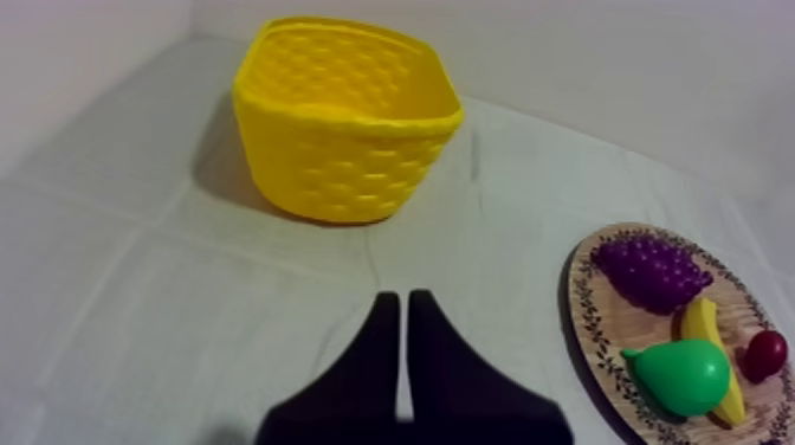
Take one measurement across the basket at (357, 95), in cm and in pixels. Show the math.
Actual span ≈ 16.9 cm
Edges: (233, 99), (442, 144)
Span in pixels = √((442 - 233)² + (144 - 99)²) = 214 px
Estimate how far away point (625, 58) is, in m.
0.599
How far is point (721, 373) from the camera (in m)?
0.284
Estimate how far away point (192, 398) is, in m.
0.254
